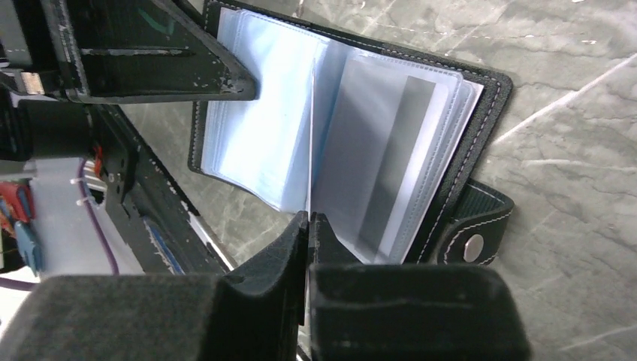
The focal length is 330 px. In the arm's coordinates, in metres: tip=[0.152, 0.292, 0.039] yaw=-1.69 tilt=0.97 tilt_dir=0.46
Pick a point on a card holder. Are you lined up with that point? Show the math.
Card holder: at (415, 217)
Where the gripper would land if lowered vertically: (339, 212)
Gap right in the image ≈ 0.041 m
Gap up in the image ≈ 0.004 m
Image right, in the arm's axes = (cos(yaw), sin(yaw)) = (cos(-1.69), sin(-1.69)) = (-0.119, -0.993)
Image up, in the arm's axes = (-sin(yaw), cos(yaw)) = (0.993, -0.119)
Move = gap right × image right + gap up × image up = 0.041 × (-0.119, -0.993) + 0.004 × (0.993, -0.119) = (-0.001, -0.041) m
Goal = tip + move = (0.152, 0.292) + (-0.001, -0.041) = (0.151, 0.251) m
Distance to move = √((-0.001)² + (-0.041)²) = 0.041 m
Lined up (within 0.02 m)? 0.041 ≥ 0.02, so no
